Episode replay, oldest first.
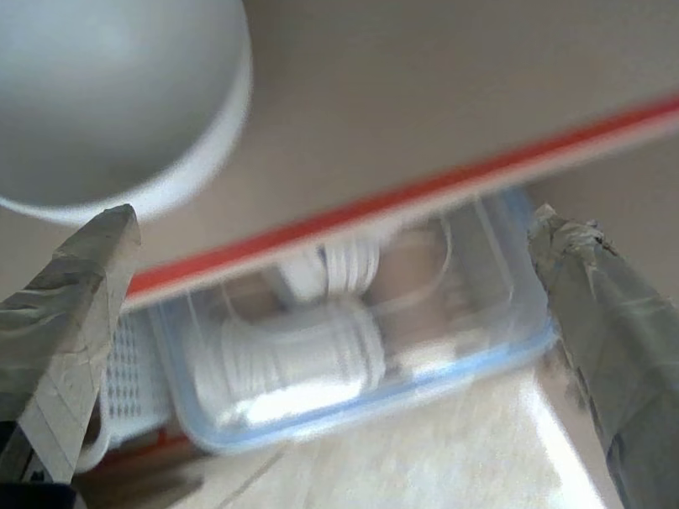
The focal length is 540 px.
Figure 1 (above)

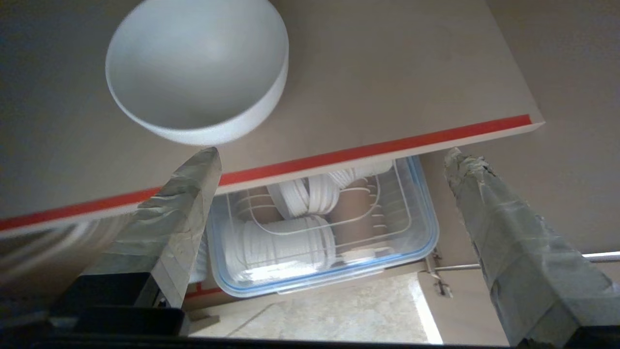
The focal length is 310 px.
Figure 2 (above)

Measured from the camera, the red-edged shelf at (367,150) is 23.2 centimetres away.
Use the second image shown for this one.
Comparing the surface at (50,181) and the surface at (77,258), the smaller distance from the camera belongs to the surface at (50,181).
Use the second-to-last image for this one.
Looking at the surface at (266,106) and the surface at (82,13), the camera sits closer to the surface at (82,13).
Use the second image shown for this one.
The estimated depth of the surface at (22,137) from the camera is 24.4 centimetres.
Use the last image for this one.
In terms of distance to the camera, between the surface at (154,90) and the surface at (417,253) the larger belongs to the surface at (417,253).
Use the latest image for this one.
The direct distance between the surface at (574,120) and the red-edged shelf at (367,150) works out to 14.2 centimetres.
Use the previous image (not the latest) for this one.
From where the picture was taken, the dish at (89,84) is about 20.9 centimetres away.
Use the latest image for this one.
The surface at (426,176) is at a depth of 46.0 centimetres.
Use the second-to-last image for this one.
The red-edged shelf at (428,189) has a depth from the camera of 22.2 centimetres.
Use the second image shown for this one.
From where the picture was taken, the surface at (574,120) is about 21.1 centimetres away.
